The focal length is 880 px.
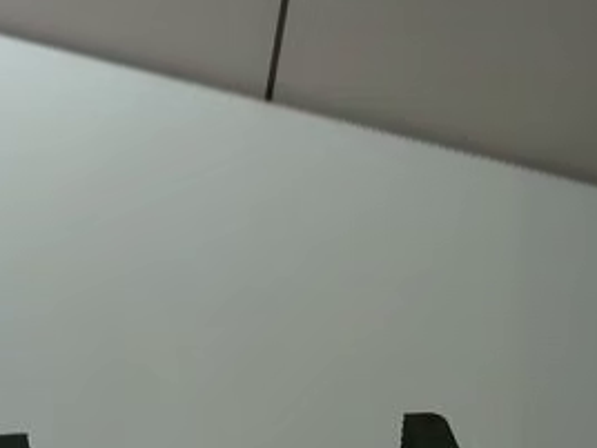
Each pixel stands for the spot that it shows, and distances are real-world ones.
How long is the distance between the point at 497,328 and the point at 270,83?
0.221 metres

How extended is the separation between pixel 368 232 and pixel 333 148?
0.076 m

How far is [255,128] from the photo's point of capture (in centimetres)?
51.4

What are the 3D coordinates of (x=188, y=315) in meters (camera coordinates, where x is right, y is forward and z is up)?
(-0.049, 0.383, -0.040)

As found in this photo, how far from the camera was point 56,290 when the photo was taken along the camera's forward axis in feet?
1.242

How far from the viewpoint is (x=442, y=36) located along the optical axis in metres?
0.507

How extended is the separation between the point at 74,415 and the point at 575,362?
22.4cm

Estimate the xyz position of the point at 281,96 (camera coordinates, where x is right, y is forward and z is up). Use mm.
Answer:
(-12, 555, 80)

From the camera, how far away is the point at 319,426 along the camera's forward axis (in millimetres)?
348

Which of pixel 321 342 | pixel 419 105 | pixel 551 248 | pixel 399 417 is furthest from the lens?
pixel 419 105

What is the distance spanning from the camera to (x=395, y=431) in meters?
0.354

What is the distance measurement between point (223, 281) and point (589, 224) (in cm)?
21.6

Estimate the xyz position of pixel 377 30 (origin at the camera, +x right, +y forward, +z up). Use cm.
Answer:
(4.4, 51.5, 11.2)

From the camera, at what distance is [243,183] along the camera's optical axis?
1.542 ft

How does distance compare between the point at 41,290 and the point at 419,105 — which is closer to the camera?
the point at 41,290

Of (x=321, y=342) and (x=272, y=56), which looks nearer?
(x=321, y=342)

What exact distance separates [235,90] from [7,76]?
5.58 inches

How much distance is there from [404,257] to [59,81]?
9.20 inches

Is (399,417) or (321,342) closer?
(399,417)

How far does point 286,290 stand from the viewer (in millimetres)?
408

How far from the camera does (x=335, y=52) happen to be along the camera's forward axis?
52.9 centimetres

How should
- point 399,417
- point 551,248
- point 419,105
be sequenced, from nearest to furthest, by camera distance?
point 399,417
point 551,248
point 419,105

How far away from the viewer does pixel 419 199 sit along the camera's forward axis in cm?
49.0
